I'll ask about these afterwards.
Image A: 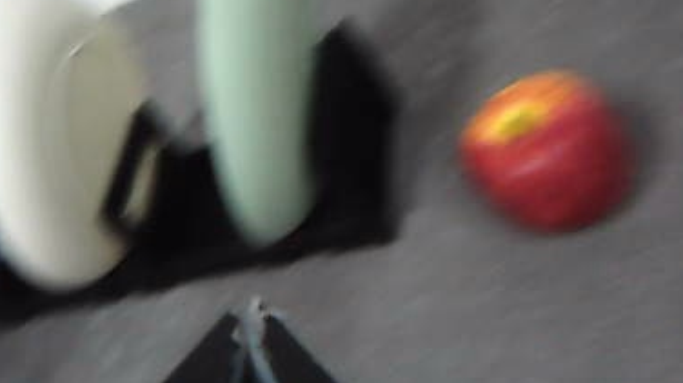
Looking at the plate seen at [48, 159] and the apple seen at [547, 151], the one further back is the plate.
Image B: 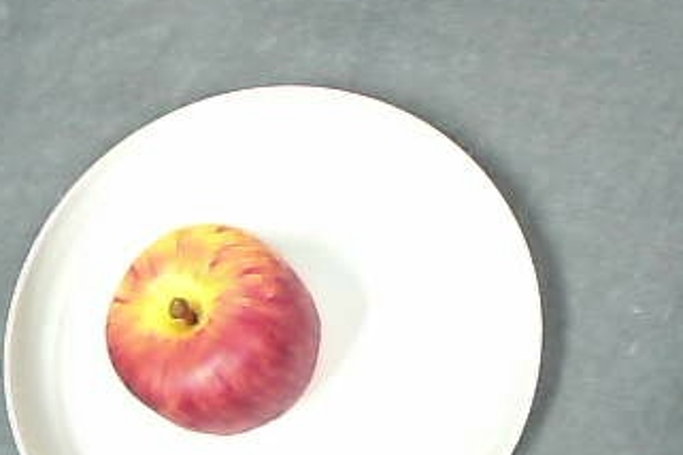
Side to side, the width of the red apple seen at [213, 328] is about 7.3 centimeters.
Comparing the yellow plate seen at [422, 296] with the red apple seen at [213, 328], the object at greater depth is the yellow plate.
